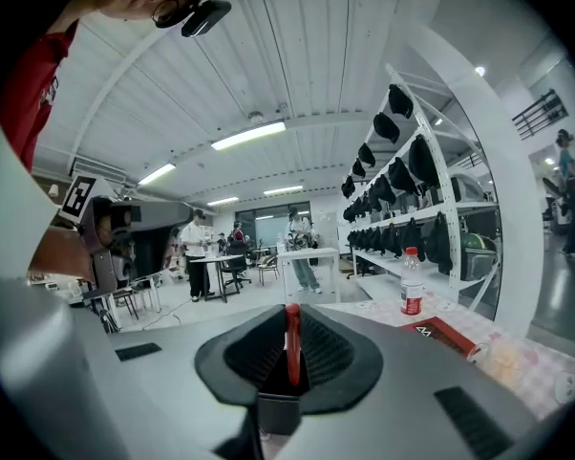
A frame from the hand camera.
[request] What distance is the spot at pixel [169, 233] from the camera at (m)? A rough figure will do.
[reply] 0.17
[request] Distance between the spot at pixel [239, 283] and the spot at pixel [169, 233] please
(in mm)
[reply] 3449
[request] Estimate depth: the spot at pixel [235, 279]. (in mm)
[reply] 2866
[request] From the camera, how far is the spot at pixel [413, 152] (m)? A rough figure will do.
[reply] 0.54
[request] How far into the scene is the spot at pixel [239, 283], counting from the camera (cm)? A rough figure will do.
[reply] 322
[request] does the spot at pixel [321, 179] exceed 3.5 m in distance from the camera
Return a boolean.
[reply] true
